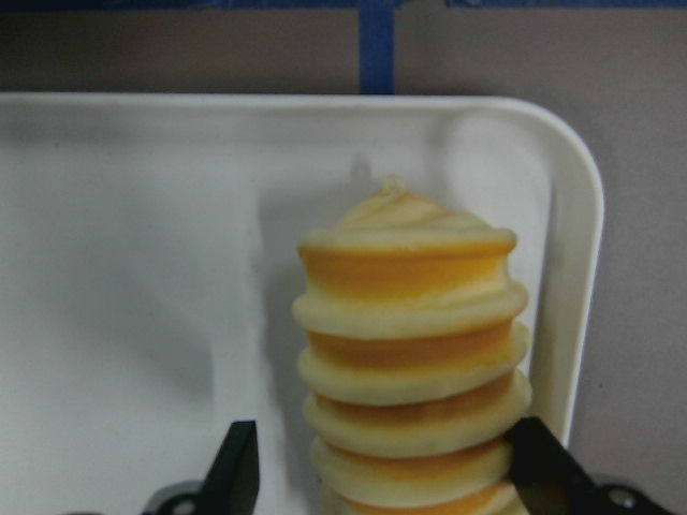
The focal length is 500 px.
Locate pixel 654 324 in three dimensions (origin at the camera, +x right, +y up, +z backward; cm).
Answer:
(10.2, -2.2, -16.4)

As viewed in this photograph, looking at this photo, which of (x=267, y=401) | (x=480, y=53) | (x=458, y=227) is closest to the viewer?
(x=458, y=227)

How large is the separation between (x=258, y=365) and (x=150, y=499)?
6.8 centimetres

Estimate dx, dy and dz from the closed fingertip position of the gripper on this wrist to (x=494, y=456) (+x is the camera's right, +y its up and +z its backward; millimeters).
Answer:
(27, 5, 28)

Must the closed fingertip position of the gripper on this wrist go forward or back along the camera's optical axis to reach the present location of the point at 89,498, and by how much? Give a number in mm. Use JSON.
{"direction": "forward", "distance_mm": 20}

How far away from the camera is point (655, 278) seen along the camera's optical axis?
160 mm

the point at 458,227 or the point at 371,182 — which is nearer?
the point at 458,227

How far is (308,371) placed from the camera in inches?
5.23

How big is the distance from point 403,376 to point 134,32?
0.386 ft

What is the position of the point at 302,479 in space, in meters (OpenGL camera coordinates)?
(-0.016, -0.080, -0.179)

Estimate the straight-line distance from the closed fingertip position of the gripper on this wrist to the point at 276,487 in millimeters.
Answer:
49

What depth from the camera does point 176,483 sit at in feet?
0.585

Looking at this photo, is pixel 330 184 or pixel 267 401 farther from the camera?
pixel 267 401

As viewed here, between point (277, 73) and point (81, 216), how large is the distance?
0.240 ft

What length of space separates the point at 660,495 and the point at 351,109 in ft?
0.589

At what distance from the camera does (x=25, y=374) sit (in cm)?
16.6

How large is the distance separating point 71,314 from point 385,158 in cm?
11.1

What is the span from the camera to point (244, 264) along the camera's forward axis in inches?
6.14

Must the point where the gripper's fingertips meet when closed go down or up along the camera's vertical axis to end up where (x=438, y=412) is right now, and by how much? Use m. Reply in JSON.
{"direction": "up", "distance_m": 0.019}

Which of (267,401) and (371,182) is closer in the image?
(371,182)

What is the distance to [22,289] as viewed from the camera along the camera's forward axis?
15.7 centimetres

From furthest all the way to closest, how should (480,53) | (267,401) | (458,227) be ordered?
(267,401)
(480,53)
(458,227)

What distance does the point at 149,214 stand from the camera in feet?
0.495

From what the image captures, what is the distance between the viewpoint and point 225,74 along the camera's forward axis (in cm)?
14.2

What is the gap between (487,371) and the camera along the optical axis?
123 mm

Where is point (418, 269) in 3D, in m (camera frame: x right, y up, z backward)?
(0.017, -0.003, -0.117)

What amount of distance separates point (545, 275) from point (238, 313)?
98mm
